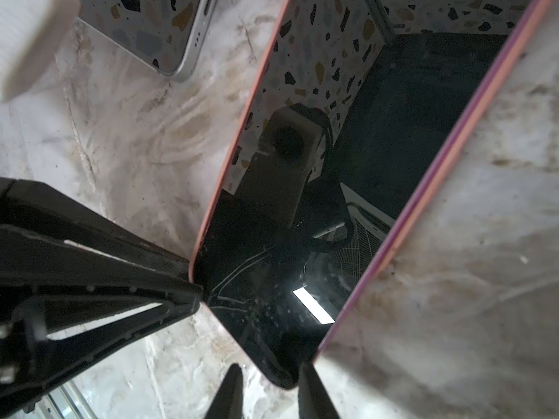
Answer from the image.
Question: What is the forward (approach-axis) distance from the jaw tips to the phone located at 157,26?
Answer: ~98 millimetres

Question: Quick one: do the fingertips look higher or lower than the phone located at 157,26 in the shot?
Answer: lower

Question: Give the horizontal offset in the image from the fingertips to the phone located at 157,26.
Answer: 55 millimetres left

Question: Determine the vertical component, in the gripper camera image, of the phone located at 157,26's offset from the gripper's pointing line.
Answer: 112 millimetres up

